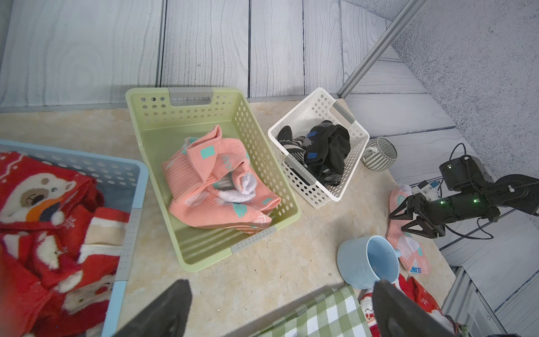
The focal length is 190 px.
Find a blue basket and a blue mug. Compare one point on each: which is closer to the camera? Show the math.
Blue basket: pixel (120, 174), depth ≈ 27.7 cm
Blue mug: pixel (358, 263), depth ≈ 37.8 cm
Comparison: 27.7 < 37.8
Closer to the camera: blue basket
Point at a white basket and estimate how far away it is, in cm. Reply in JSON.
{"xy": [319, 108], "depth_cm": 59.2}
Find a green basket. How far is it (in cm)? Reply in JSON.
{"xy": [167, 121], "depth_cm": 37.8}
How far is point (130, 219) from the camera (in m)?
0.233
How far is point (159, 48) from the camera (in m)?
0.345
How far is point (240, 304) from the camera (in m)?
0.314
